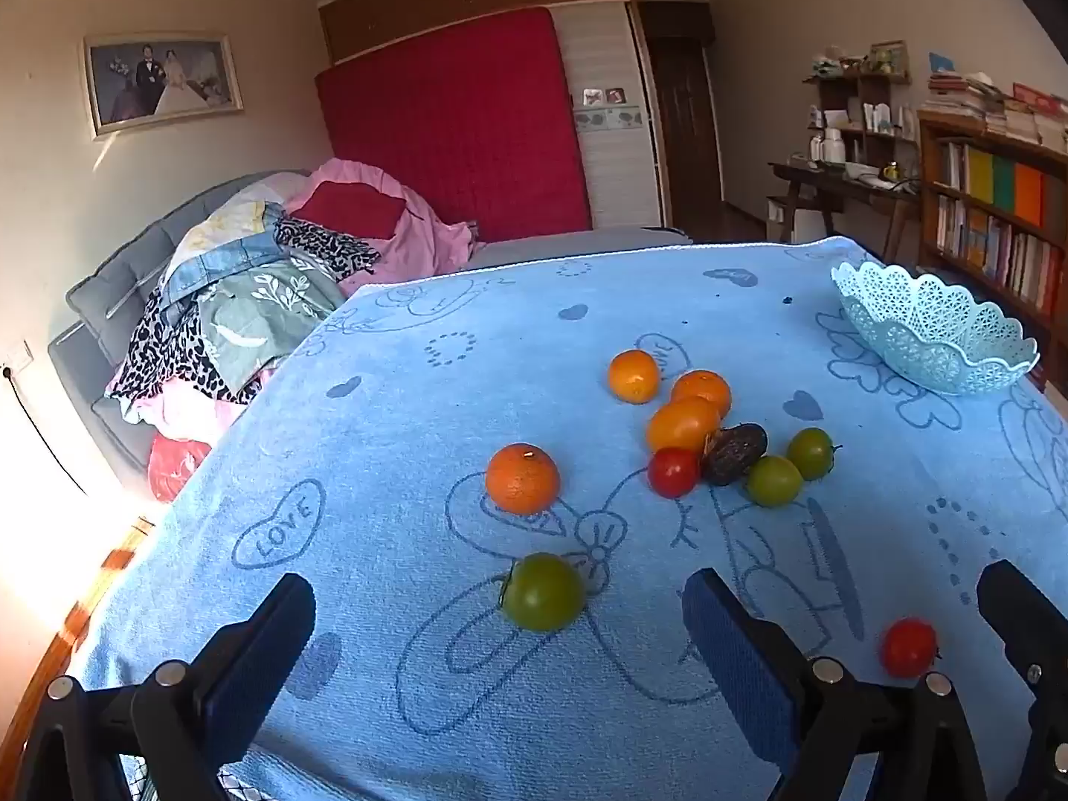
Q: The small red tomato @ [674, 472] stays where it is. Does the blue towel @ [438, 734] need to be moved left or right to reach it?
A: Right.
Q: To put the dark wrinkled fruit @ [735, 448] where the blue towel @ [438, 734] is, should it go right or left in the photo?
A: Left.
Q: For reaching the dark wrinkled fruit @ [735, 448], does the blue towel @ [438, 734] go up or down in the picture?
A: Up.
Q: Looking at the gripper camera image, is the green tomato @ [541, 596] narrower than 20 mm? Return a boolean.
A: False
Q: Toward which side of the frame must the green tomato @ [541, 596] be moved to get to the dark wrinkled fruit @ [735, 448]? Say left or right.
A: Right.
